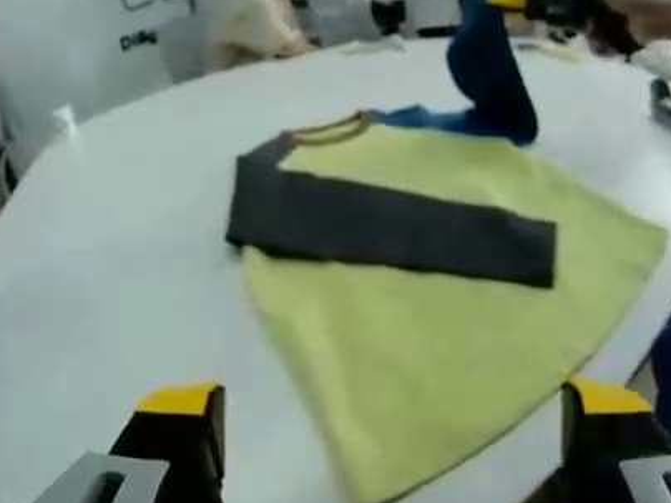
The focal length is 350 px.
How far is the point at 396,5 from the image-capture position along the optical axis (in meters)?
2.428

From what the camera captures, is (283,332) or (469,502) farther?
(283,332)

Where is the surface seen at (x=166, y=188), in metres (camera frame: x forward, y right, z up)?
(0.421, -0.223, 0.078)

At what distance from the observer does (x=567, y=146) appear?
415mm

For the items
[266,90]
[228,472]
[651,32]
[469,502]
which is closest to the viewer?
[469,502]

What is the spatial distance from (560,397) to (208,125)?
639mm

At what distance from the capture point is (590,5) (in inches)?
9.55

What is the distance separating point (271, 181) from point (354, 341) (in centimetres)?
22.1

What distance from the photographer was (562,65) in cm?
89.9

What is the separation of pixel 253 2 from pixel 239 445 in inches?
52.74

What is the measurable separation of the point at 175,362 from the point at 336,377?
0.117 metres

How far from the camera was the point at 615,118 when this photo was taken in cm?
50.9

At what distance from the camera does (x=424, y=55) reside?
922 millimetres

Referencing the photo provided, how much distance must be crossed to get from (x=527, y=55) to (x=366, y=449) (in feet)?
4.356

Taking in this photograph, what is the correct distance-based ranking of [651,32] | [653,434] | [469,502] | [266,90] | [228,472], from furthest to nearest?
[266,90]
[651,32]
[228,472]
[469,502]
[653,434]

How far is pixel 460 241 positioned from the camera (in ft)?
0.925

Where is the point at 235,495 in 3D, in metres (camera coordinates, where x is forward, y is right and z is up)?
(0.156, -0.061, -0.133)

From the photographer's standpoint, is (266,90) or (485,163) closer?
(485,163)

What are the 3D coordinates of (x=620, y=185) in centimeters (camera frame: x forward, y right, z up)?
(33.0, 35.1, 8.1)

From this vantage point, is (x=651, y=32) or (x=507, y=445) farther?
(x=651, y=32)

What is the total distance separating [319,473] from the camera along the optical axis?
6.43 inches

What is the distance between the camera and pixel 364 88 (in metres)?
0.662

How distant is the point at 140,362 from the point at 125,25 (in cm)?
281.2
